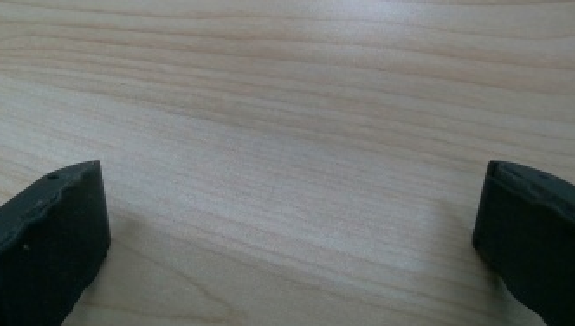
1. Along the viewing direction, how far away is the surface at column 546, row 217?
0.072 m
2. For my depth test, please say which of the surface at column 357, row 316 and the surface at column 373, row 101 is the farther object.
the surface at column 373, row 101
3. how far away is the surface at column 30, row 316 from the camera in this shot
0.060 m
